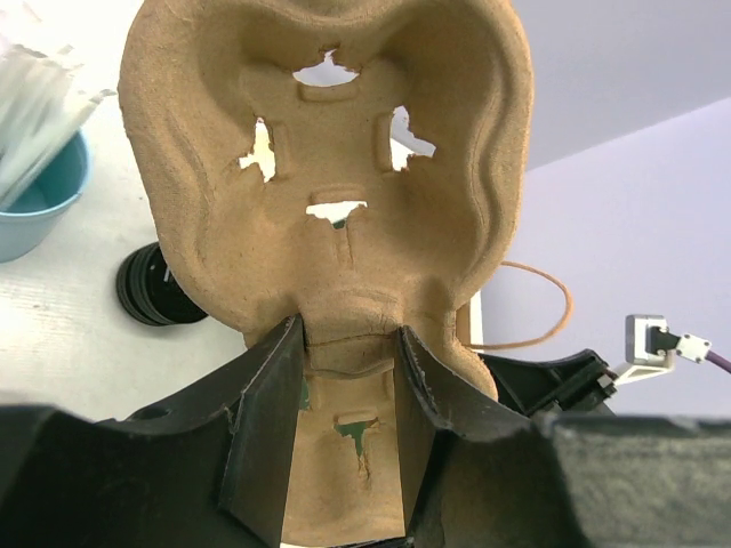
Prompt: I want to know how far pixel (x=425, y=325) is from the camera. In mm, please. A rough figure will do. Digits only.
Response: 152

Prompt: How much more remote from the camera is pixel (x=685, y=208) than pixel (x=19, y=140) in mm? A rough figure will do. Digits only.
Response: 490

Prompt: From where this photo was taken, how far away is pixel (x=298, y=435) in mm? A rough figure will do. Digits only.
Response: 172

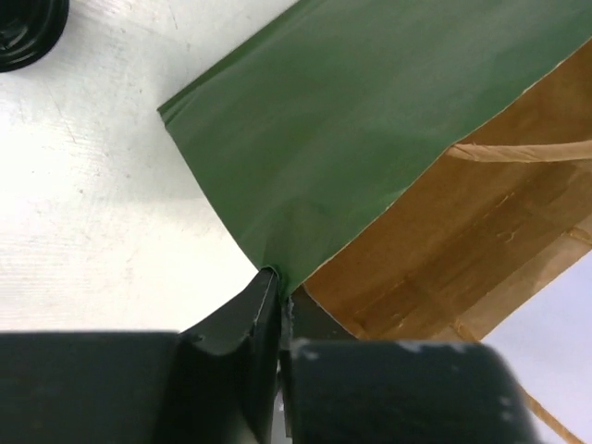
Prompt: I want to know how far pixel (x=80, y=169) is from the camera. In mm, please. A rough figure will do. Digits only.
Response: 299

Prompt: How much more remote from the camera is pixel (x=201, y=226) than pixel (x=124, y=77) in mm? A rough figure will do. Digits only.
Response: 98

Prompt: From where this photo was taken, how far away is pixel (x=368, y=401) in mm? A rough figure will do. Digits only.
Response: 29

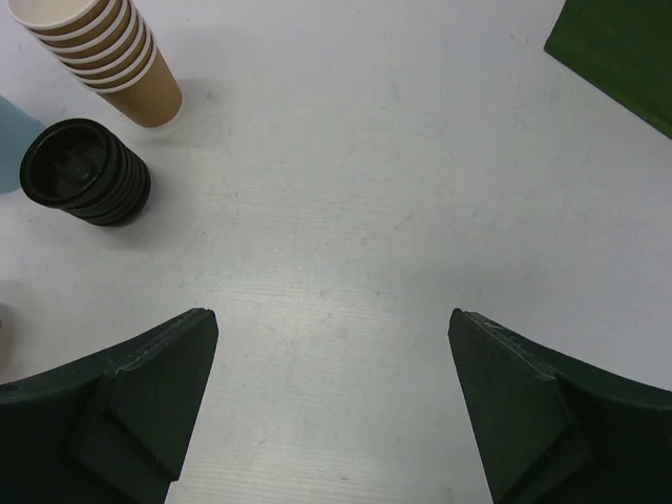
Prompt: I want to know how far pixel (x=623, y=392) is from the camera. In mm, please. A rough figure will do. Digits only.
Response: 74

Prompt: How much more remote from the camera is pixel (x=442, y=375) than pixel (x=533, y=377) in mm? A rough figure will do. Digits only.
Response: 275

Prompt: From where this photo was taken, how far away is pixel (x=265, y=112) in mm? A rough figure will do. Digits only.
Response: 472

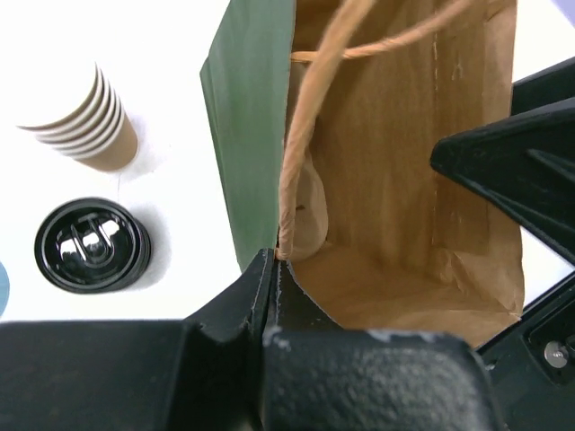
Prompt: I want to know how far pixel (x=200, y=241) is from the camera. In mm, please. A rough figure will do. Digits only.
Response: 410

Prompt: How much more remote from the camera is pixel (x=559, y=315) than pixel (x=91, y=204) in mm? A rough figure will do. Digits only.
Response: 99

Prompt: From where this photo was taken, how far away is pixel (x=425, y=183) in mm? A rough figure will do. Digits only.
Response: 216

